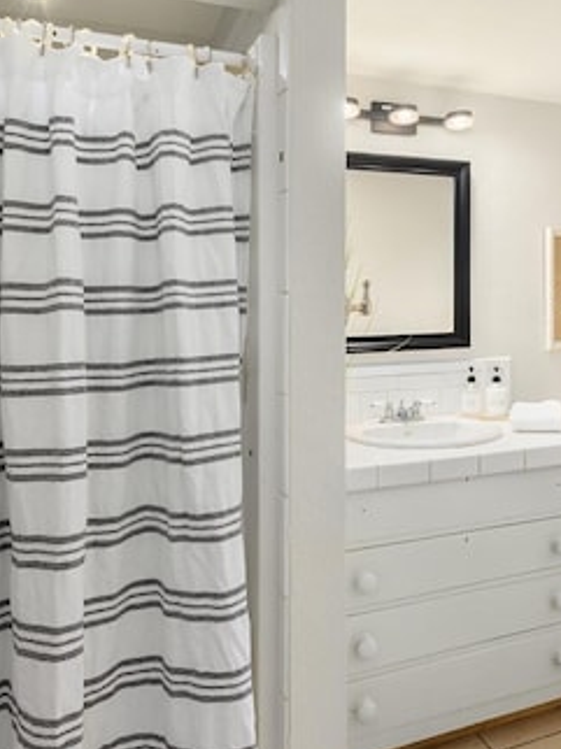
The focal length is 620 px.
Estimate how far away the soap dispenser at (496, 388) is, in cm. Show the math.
Opposite edges: (498, 364), (497, 419)
True span ≈ 22.6 cm
Span in pixels = √((498 − 497)² + (419 − 364)²) = 55 px
Depth = focal length × true span / span in pixels = 620 × 22.6 / 55 = 254.8 cm
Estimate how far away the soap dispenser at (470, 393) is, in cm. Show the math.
Opposite edges: (470, 364), (473, 417)
True span ≈ 22.2 cm
Span in pixels = √((473 − 470)² + (417 − 364)²) = 53 px
Depth = focal length × true span / span in pixels = 620 × 22.2 / 53 = 259.7 cm
